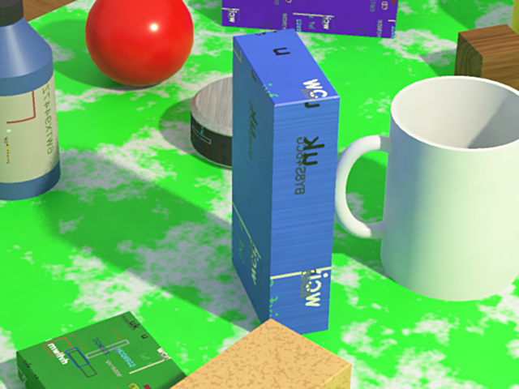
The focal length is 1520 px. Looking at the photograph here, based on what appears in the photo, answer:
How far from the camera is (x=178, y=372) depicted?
870 mm

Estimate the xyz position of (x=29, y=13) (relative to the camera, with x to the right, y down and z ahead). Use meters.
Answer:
(-0.432, -0.341, 2.858)

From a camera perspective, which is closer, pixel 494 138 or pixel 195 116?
pixel 494 138

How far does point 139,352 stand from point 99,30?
34.0cm

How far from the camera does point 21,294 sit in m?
0.962

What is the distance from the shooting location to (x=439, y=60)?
122.4 centimetres

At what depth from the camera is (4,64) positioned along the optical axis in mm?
995

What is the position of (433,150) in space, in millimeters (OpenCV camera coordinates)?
(104, -26, 907)

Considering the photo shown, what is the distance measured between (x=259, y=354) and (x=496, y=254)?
209mm

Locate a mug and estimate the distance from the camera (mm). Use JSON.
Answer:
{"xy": [445, 188], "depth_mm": 917}

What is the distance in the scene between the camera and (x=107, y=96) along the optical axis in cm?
116.9

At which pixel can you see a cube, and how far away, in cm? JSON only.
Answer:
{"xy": [489, 54], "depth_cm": 114.6}

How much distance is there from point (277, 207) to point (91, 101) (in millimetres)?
330

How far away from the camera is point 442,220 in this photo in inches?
36.64

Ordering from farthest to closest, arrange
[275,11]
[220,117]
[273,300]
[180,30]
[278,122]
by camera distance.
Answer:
1. [275,11]
2. [180,30]
3. [220,117]
4. [273,300]
5. [278,122]

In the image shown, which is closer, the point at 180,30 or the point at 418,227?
the point at 418,227

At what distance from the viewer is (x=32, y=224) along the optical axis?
1.025m

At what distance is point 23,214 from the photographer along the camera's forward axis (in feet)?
3.397

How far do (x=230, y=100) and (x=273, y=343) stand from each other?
31.8 centimetres
